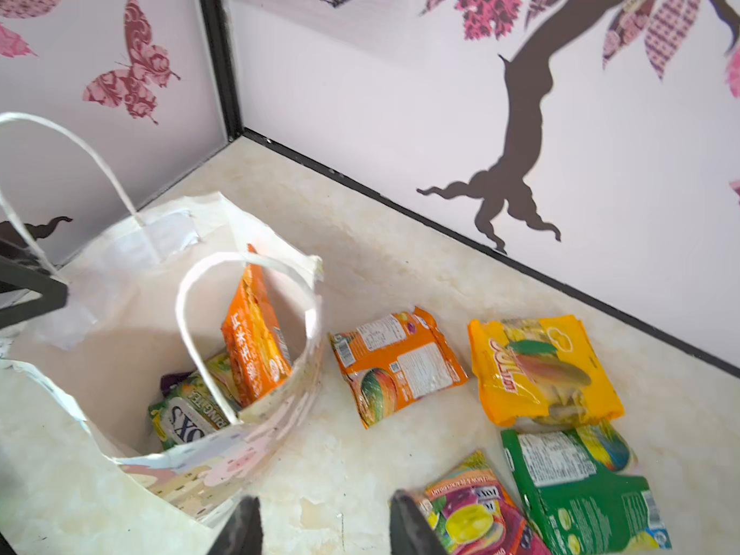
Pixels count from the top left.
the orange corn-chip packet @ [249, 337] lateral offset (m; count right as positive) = -0.070
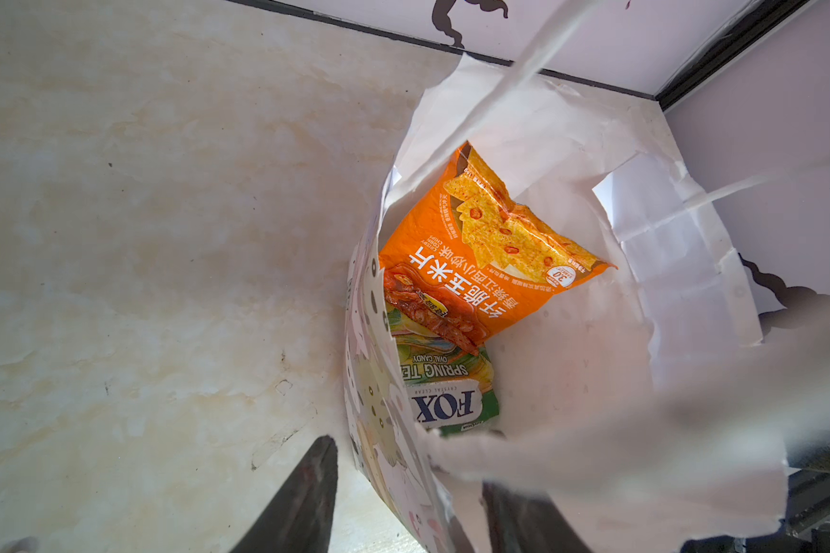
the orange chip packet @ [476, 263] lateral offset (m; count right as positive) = 0.055
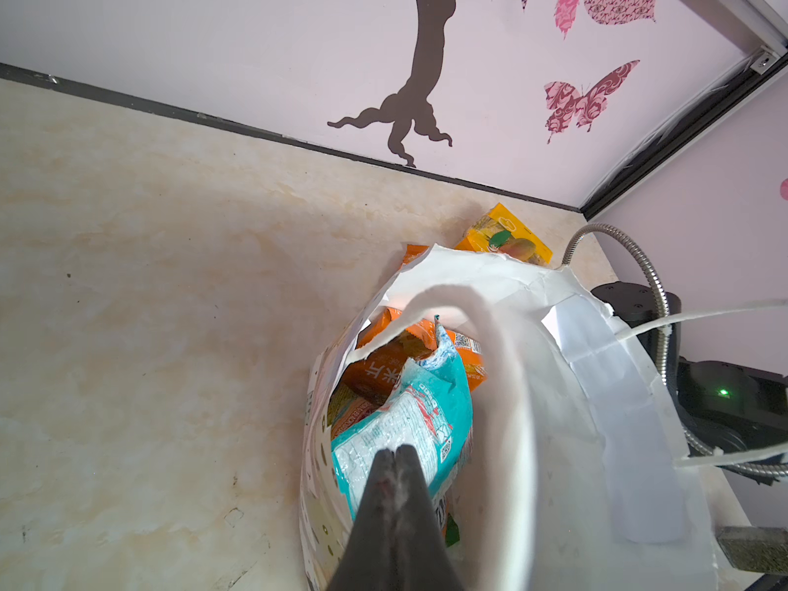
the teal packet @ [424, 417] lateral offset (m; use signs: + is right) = 0.021
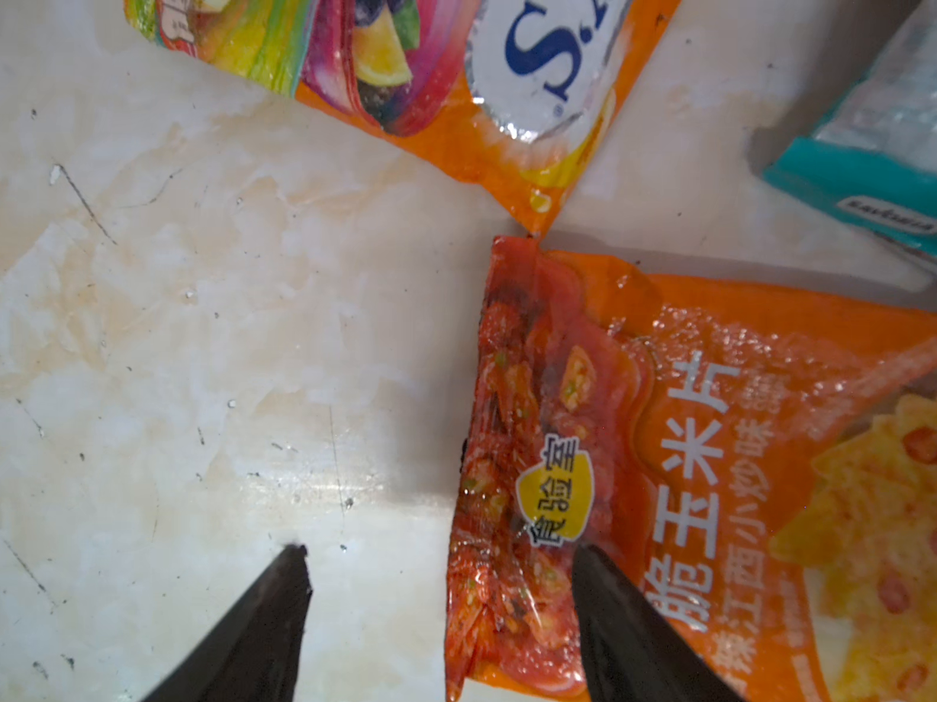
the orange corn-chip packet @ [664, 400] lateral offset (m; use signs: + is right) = 0.066
